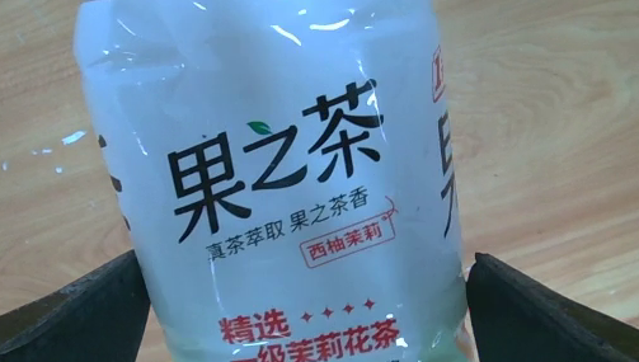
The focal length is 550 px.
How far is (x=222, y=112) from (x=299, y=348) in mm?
57

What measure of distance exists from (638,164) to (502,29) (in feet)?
0.252

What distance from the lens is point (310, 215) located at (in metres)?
0.119

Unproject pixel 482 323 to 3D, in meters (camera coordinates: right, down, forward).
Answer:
(0.040, 0.035, 0.136)

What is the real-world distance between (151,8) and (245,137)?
0.032 m

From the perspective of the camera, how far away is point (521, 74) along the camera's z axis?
0.633 ft

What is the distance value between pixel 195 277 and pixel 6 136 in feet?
0.342

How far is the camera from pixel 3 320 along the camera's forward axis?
9.4 centimetres

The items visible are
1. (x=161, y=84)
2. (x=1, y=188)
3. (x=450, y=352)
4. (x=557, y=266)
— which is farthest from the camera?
(x=557, y=266)

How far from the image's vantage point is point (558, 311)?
0.103 m

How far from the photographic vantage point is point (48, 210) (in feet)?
0.632

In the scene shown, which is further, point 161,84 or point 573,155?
point 573,155

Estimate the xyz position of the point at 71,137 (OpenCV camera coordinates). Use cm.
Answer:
(-8.4, -1.5, 18.5)

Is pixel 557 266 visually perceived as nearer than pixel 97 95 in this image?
No

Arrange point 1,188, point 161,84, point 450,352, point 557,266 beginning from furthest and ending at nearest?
point 557,266 → point 1,188 → point 450,352 → point 161,84

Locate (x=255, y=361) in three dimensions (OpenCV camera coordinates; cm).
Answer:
(-1.5, 4.3, 12.8)

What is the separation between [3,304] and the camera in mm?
203

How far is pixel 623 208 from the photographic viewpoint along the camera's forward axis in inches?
8.42

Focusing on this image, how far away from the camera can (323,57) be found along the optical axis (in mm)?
112

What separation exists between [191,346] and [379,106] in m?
0.072

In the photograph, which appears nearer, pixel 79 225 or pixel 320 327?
pixel 320 327

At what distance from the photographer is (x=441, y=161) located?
130 mm

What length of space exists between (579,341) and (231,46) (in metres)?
0.083
